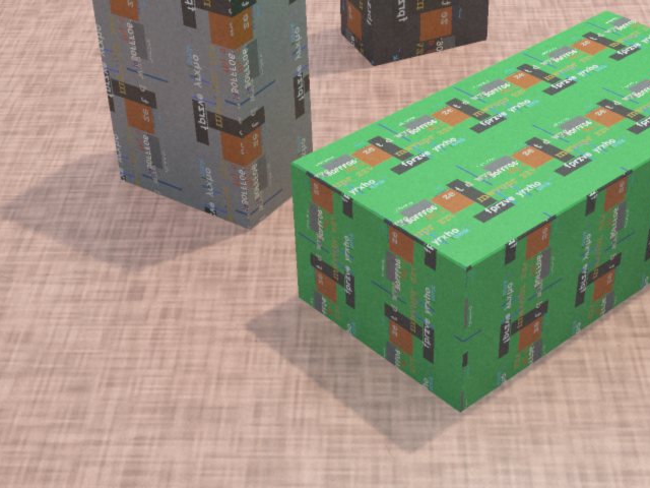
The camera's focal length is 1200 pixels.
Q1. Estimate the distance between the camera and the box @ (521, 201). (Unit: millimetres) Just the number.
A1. 554

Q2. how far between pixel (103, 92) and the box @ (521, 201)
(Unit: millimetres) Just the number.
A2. 380

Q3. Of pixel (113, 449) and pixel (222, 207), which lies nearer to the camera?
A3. pixel (113, 449)

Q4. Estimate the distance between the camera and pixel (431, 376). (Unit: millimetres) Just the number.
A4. 571

